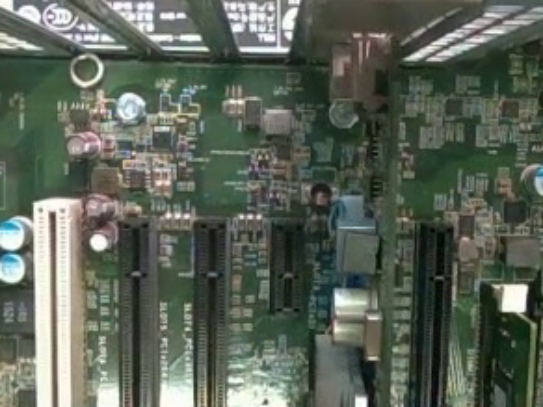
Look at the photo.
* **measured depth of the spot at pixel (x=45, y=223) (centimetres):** 19.1
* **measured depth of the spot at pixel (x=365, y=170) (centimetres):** 20.3
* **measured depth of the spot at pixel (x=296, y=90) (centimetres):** 20.2
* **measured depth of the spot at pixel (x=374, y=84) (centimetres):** 18.9
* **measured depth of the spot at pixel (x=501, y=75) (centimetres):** 20.1
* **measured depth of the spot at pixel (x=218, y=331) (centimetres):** 20.7
